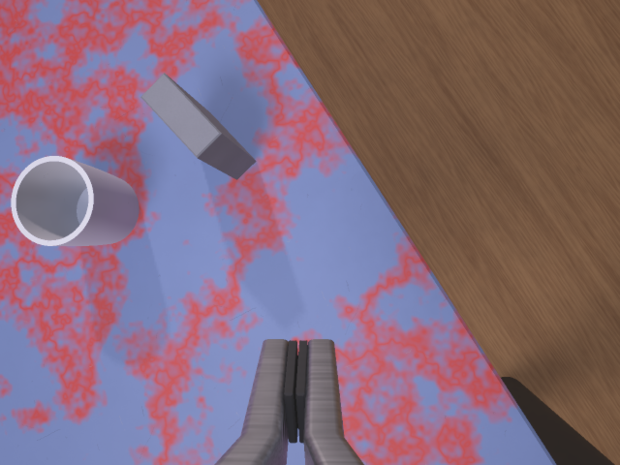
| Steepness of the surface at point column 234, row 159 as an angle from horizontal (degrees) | 90 |
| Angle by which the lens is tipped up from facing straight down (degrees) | 9 |
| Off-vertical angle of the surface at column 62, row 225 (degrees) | 3 |
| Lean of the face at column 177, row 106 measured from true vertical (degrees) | 90 |
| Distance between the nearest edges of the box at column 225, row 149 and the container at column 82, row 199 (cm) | 5.4 |
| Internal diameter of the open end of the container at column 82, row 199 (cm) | 4.5 |
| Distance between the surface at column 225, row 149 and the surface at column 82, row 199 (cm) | 12.8 |
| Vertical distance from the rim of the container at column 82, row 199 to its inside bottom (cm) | 5.2 |
